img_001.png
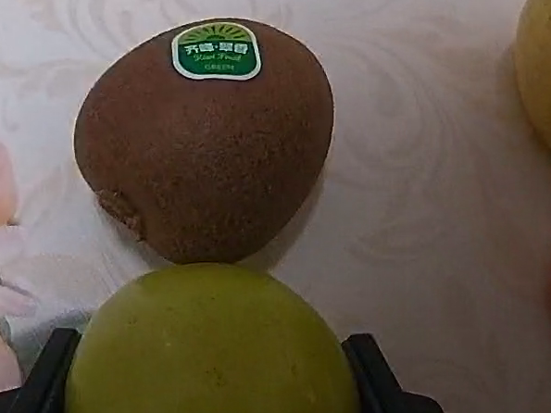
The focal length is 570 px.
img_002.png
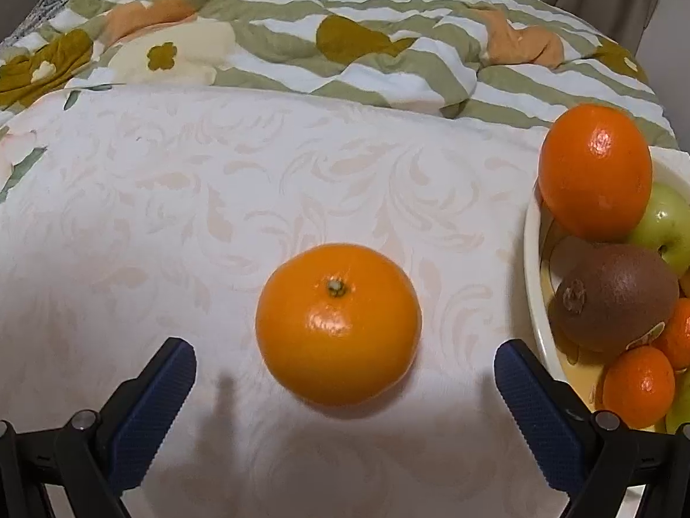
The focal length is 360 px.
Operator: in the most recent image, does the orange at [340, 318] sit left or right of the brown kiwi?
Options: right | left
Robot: left
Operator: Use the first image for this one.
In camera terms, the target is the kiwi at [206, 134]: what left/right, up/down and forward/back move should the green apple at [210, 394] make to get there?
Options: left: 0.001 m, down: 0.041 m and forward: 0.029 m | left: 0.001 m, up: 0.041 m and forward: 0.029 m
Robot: left: 0.001 m, up: 0.041 m and forward: 0.029 m
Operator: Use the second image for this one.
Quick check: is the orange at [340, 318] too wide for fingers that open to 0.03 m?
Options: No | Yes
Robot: Yes
